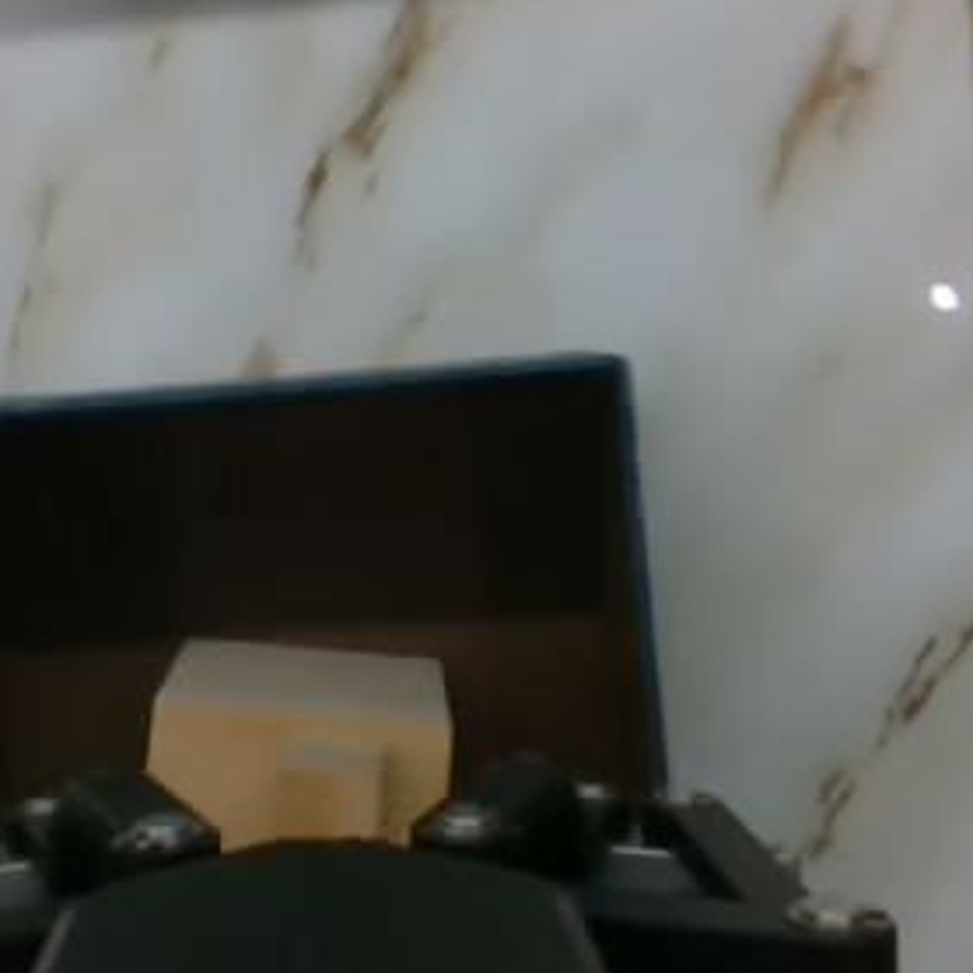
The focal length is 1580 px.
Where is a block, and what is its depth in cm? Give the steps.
Location: (295, 736)
Endpoints: (148, 745), (449, 745)
Size in pixels = 449 - 148 = 301 px
Physical size: about 5.9 cm
Depth = focal length * physical size / size in pixels = 1580 * 5.9 / 301 = 31.0 cm
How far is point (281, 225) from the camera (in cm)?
36.7
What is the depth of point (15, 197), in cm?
37.0
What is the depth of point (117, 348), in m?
0.37
